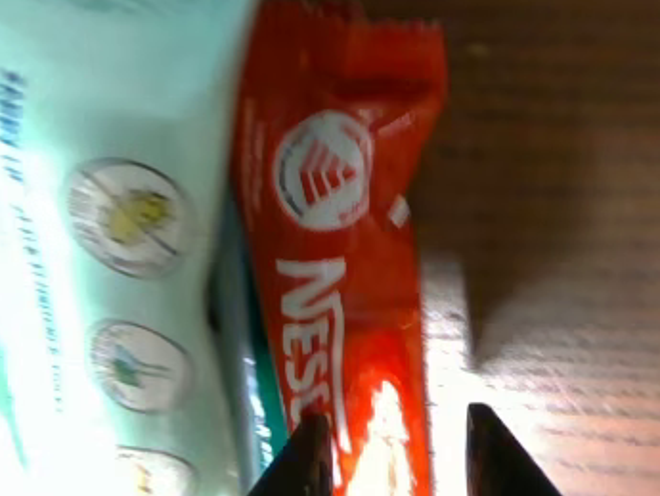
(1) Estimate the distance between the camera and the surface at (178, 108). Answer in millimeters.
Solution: 83 mm
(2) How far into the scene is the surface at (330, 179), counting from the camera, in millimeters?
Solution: 94 mm
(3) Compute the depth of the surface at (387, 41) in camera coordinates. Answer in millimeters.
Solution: 88 mm
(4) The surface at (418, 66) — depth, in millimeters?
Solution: 89 mm
